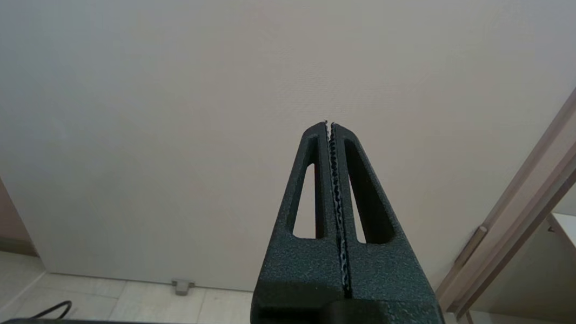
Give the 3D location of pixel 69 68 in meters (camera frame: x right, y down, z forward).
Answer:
(-0.318, -0.136, 0.505)

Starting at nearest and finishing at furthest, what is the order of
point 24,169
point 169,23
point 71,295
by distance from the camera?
1. point 169,23
2. point 24,169
3. point 71,295

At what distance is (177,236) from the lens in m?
0.73

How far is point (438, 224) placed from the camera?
0.66 meters

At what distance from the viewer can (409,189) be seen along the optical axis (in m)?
0.61

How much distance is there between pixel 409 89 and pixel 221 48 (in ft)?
0.89

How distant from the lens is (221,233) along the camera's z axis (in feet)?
2.36

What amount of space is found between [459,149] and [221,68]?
39.0 centimetres

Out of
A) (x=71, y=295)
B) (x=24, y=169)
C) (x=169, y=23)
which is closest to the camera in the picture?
(x=169, y=23)

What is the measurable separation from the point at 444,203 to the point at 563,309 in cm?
42.7

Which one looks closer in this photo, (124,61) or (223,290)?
(124,61)

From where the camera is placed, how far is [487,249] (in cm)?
67.2

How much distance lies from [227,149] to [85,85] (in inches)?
9.16

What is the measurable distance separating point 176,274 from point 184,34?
1.909 ft

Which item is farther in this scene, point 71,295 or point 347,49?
point 71,295

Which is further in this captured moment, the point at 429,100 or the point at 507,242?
the point at 507,242

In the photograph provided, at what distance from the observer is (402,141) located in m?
0.55

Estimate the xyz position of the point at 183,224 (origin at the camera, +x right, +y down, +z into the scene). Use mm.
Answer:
(-212, 126, 709)

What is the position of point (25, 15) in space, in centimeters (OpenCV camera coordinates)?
(-35.1, -19.6, 45.9)

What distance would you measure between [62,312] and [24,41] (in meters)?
0.61

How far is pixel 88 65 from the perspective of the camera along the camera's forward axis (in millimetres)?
499

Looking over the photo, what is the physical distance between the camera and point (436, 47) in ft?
1.47

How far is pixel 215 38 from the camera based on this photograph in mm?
462
